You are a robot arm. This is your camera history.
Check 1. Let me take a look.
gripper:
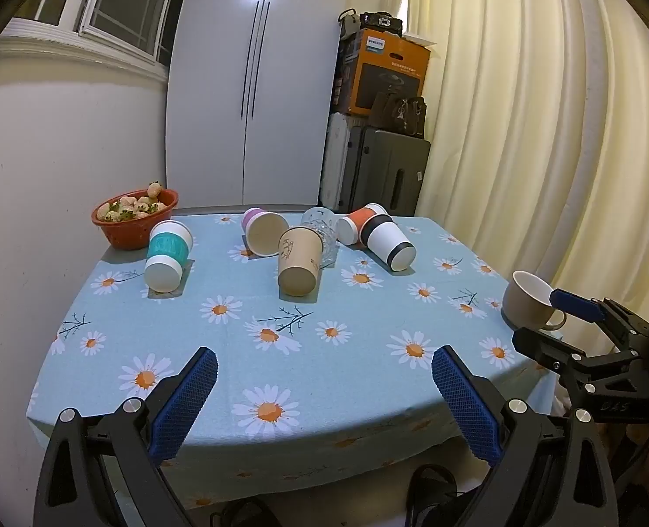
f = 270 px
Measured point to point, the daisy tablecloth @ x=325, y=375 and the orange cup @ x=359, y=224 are 307 millimeters apart.
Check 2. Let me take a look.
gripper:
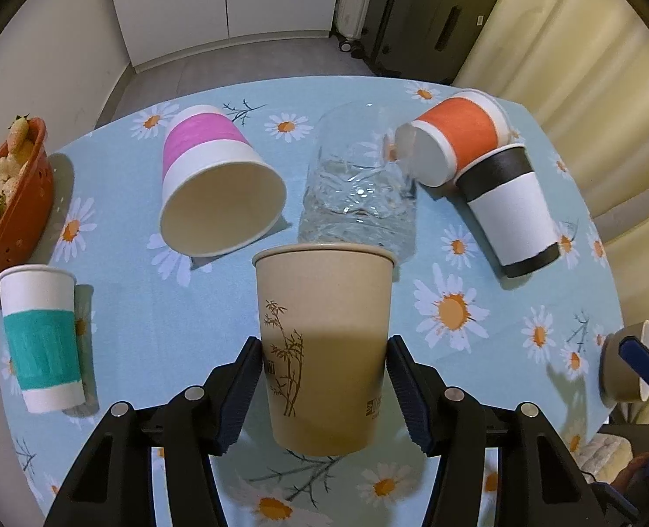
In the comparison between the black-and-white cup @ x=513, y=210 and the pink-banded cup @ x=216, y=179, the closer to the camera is the pink-banded cup.
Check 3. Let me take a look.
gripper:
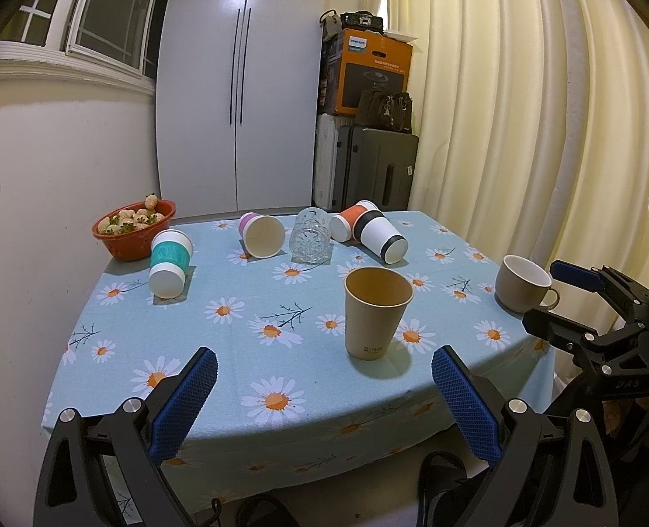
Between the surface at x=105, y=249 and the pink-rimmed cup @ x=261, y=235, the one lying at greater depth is the surface at x=105, y=249.
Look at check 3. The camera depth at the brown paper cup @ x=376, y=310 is 239 millimeters.
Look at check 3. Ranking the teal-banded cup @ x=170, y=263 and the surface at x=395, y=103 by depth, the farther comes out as the surface at x=395, y=103.
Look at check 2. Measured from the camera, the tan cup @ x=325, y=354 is 96 millimeters away.
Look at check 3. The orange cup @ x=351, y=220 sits 515 millimeters from the camera.
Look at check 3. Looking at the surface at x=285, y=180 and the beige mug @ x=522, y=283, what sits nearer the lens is the beige mug @ x=522, y=283.
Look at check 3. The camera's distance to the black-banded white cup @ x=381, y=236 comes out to 466 millimeters.
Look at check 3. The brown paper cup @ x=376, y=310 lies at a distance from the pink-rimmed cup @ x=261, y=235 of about 276 millimeters.
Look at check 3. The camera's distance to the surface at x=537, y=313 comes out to 129 millimeters.
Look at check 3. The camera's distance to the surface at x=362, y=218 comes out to 500 millimeters.
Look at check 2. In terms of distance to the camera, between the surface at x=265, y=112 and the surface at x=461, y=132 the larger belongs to the surface at x=265, y=112.
